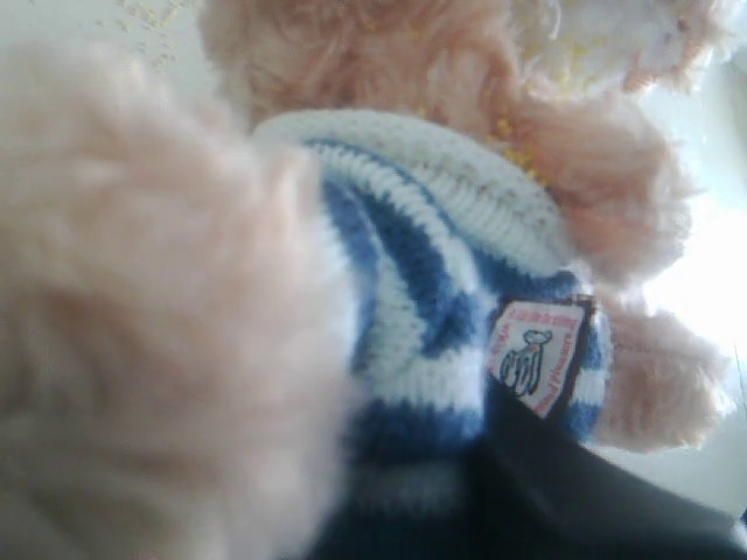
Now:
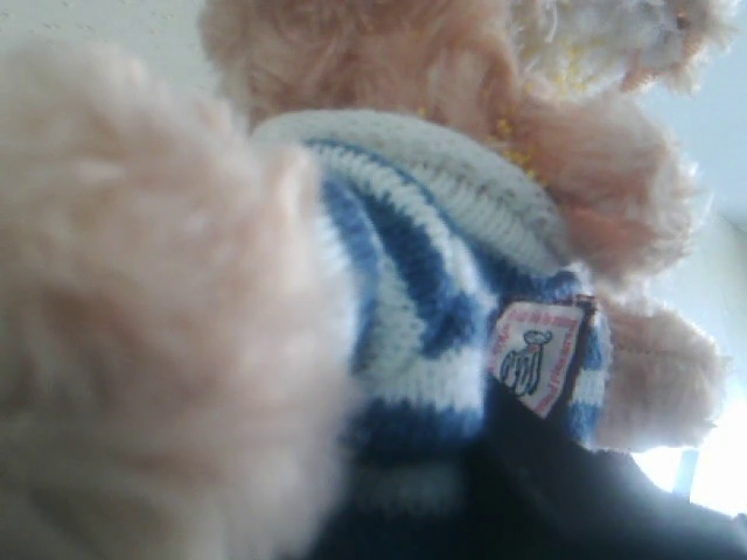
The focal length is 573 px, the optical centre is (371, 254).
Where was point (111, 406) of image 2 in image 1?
moved
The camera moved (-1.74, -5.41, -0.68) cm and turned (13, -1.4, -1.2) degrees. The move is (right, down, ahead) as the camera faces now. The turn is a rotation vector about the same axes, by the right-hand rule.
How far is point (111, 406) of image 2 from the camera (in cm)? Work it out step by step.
In image 1: it moved, so can't triangulate
Estimated depth ≈ 6.2 cm
